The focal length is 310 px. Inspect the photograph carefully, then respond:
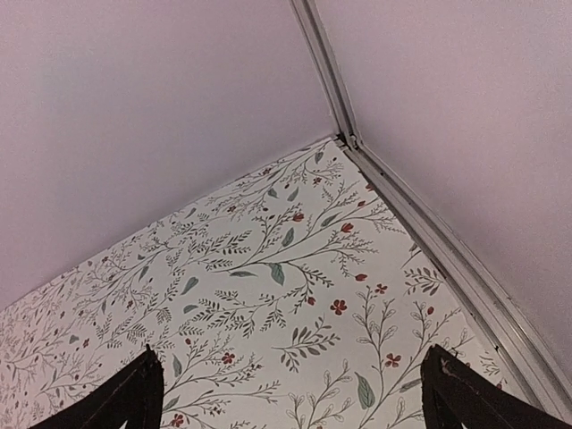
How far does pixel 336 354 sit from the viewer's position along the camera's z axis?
256 millimetres

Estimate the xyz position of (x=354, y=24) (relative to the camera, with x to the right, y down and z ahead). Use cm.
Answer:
(8.7, -24.4, 33.9)

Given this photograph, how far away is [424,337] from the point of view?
0.23 meters

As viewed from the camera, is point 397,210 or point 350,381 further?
point 397,210

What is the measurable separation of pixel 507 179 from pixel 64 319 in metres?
0.69

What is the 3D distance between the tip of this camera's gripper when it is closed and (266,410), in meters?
0.19

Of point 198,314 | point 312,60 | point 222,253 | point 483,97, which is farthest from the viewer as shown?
point 312,60

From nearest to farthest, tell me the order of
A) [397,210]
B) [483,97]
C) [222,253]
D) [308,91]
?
[483,97] → [397,210] → [222,253] → [308,91]

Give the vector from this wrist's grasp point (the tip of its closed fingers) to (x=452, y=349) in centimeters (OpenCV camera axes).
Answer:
(13.9, 6.3, 12.1)

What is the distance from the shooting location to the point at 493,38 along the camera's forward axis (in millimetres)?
150

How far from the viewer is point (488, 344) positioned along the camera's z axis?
7.96 inches

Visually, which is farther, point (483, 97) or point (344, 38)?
point (344, 38)

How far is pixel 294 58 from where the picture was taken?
0.47m

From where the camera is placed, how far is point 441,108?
0.26 m

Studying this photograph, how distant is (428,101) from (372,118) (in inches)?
7.06

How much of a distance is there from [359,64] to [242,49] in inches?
7.49

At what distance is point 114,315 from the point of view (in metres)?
0.40

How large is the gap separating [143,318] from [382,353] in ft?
1.05

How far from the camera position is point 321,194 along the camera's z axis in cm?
42.5

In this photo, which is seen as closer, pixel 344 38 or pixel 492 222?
pixel 492 222

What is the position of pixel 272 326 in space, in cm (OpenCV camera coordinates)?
(-1.6, 11.9, 30.3)

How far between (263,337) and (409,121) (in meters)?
0.30

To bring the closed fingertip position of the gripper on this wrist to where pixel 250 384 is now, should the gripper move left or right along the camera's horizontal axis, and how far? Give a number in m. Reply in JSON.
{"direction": "left", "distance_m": 0.037}

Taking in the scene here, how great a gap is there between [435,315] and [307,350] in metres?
0.12

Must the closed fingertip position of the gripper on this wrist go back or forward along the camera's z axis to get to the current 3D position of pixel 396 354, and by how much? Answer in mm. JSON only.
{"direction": "forward", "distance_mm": 140}

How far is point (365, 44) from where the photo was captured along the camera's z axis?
340 millimetres

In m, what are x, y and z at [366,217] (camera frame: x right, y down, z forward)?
(0.096, 0.006, 0.362)
